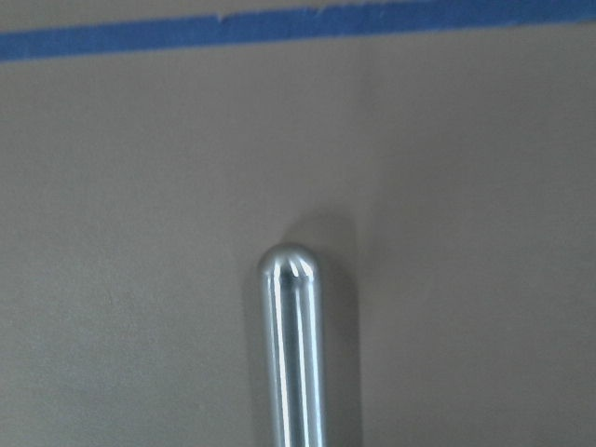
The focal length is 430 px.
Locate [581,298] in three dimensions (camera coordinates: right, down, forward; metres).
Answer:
(0.110, 0.028, 0.167)

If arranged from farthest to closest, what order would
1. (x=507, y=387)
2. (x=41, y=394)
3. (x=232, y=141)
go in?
(x=41, y=394)
(x=507, y=387)
(x=232, y=141)

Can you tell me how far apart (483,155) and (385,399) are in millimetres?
112

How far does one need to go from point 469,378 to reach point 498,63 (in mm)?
125

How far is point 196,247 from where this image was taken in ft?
0.58

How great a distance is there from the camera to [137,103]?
16.2cm

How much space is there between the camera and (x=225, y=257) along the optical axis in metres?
0.18

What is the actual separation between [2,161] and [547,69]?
0.679 feet

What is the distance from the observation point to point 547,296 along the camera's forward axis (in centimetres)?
16.8

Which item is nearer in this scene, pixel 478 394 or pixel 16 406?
pixel 478 394

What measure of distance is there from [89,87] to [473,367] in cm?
18.9

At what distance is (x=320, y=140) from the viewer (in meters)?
0.16

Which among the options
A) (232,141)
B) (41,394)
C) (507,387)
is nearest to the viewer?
(232,141)

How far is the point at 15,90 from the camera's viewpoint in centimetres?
16.5

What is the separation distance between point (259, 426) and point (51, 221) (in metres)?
0.13

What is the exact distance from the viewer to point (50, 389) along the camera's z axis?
0.21 m

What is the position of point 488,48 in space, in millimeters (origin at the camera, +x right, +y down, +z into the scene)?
(63, -58, 143)

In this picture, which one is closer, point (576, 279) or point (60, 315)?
point (576, 279)

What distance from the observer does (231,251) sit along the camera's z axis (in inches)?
6.98

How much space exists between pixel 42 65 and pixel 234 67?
0.241 ft

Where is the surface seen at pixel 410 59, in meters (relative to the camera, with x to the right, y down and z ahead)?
(0.038, -0.056, 0.146)

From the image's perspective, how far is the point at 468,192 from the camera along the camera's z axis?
159 mm

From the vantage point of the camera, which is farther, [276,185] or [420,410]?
[420,410]
